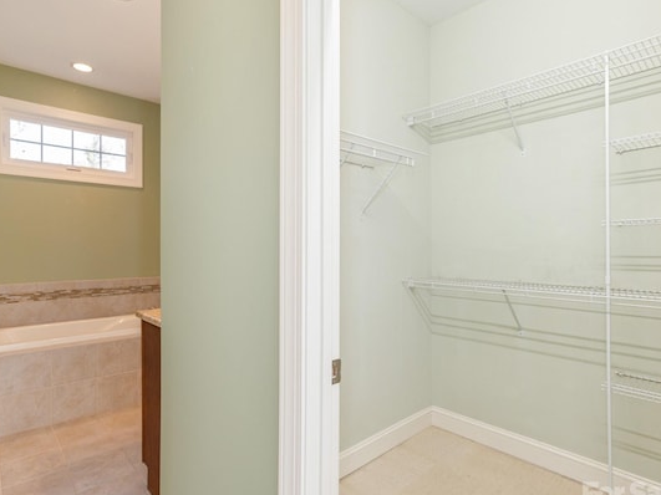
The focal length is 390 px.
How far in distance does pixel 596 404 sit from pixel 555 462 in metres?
0.39

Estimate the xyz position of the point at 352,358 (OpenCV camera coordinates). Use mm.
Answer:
(116, 597, 2063)

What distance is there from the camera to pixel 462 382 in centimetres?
244

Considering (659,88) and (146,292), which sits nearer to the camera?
(659,88)

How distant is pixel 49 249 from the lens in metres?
3.33

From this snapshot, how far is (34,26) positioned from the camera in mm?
2528

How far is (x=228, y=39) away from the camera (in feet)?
3.72

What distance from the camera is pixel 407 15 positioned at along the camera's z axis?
7.91 ft

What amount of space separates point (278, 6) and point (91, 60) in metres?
2.85

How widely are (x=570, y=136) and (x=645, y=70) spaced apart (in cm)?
37

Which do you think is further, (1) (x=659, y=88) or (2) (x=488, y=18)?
(2) (x=488, y=18)

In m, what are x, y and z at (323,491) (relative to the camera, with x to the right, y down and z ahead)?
(-0.02, 0.57, 0.89)

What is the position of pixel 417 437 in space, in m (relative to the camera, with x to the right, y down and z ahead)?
(0.54, 1.18, 2.40)

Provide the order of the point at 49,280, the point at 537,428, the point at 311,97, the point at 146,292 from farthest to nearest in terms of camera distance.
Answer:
the point at 146,292 > the point at 49,280 > the point at 537,428 > the point at 311,97

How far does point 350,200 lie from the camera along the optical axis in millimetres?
2076

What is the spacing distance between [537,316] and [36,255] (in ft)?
12.7

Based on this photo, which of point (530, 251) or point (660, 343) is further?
point (530, 251)

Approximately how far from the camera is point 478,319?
7.77 ft

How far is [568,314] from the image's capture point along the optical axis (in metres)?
2.06

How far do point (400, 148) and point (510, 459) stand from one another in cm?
186

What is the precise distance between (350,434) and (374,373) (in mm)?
344

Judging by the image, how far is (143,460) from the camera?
1.95 m

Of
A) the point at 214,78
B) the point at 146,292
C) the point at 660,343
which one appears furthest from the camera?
the point at 146,292
